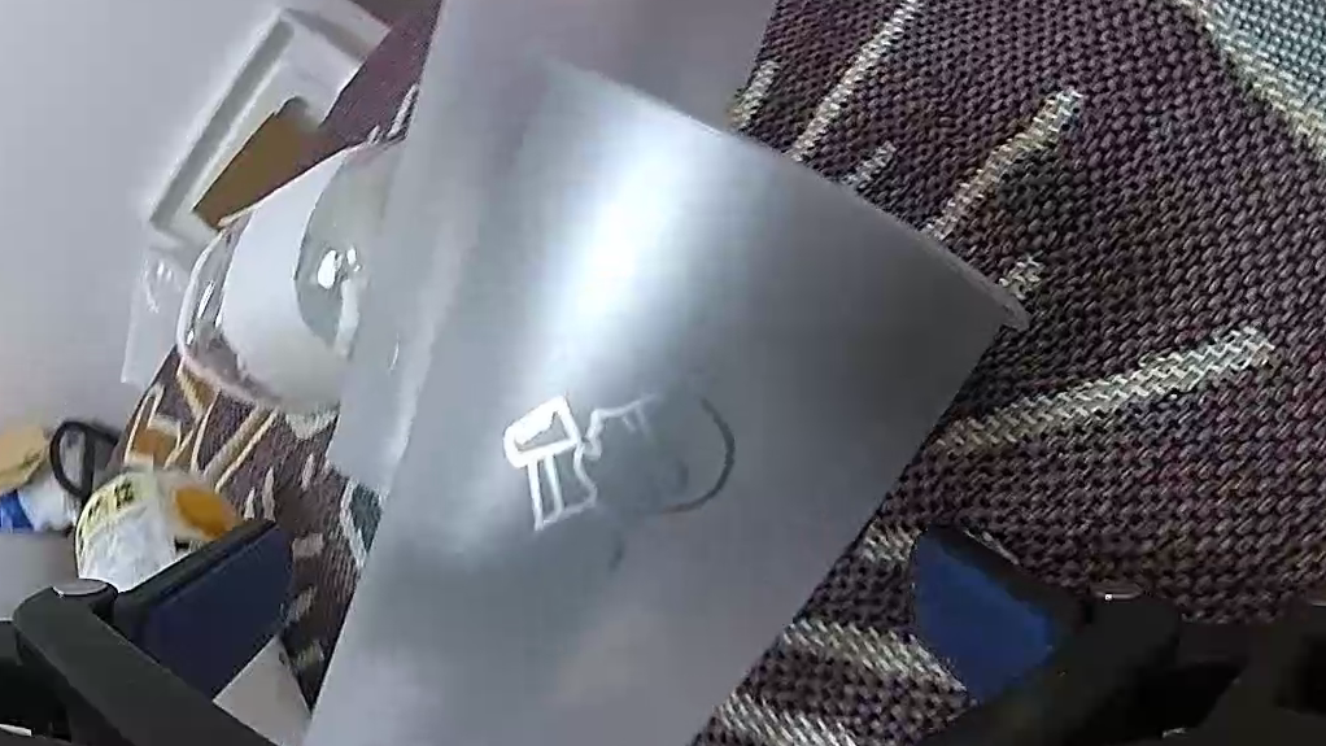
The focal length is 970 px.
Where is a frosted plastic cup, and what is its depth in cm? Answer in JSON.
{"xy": [697, 357], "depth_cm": 11.3}
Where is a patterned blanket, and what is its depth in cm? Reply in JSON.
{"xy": [1252, 82], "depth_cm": 13.0}
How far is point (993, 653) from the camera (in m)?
0.101
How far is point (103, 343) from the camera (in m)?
1.650
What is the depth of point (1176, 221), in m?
0.134
